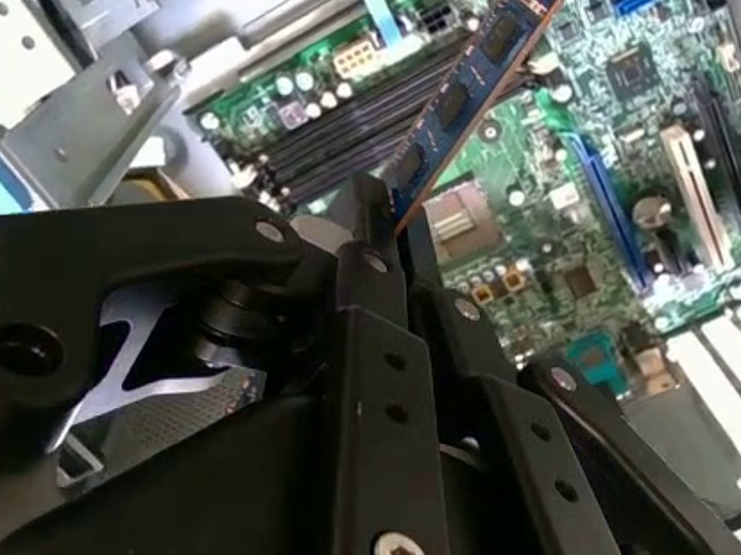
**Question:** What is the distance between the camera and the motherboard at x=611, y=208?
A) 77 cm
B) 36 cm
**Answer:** B) 36 cm

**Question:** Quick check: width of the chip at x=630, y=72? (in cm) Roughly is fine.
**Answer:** 2 cm

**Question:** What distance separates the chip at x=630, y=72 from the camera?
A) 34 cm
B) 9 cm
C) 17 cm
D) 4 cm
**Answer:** A) 34 cm

